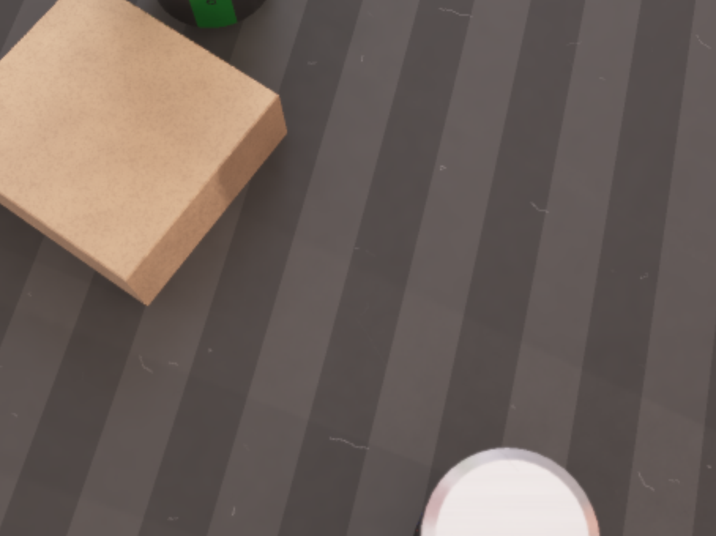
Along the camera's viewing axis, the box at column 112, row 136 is 43.0 cm out.
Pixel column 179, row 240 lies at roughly 43.3 cm from the camera.
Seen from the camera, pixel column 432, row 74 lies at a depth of 48.1 cm.
